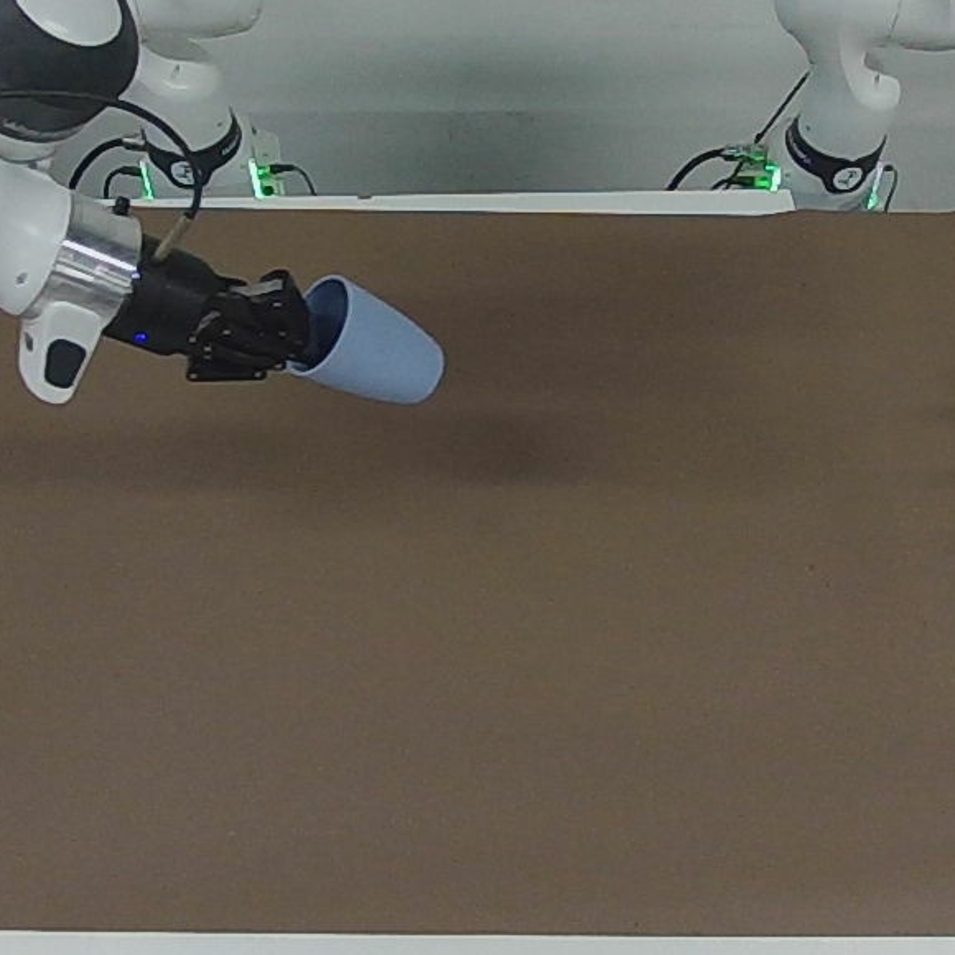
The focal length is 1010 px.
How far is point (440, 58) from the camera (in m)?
1.783
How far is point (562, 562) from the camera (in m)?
0.970
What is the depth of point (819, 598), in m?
0.951
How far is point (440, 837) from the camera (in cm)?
82.3
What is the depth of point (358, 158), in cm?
196.2
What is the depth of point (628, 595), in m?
0.949
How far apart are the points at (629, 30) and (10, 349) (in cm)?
116.3
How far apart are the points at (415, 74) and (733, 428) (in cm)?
105.7
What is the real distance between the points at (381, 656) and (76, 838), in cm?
28.2
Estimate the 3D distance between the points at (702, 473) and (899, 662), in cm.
25.3
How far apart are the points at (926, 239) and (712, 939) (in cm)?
82.9
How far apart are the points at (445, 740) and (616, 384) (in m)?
0.419
